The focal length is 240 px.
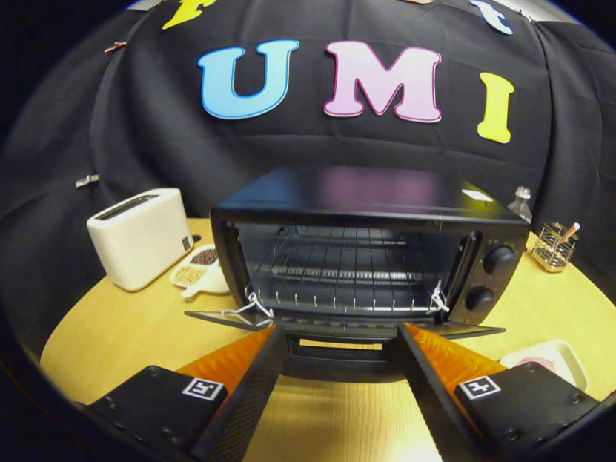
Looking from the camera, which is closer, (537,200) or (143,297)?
(143,297)

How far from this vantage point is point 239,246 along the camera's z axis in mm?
241

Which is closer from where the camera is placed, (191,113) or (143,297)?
(143,297)

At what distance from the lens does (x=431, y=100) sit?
565 millimetres

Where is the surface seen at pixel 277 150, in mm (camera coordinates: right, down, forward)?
(-94, -265, 669)

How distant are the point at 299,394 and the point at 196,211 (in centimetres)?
71.5

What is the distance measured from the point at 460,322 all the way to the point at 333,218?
0.719ft

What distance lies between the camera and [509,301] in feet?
0.91

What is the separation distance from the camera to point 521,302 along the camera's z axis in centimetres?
26.4

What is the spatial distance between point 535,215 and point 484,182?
377mm

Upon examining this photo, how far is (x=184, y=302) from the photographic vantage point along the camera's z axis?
346 mm

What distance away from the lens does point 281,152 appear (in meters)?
0.67

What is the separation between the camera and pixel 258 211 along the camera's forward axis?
211mm

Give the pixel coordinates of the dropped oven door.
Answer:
(342, 325)

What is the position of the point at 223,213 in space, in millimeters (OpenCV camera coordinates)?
(-80, -18, 218)

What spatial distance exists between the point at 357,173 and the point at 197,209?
0.61 meters

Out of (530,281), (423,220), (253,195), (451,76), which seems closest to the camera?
(423,220)

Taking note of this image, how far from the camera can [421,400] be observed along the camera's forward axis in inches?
2.86
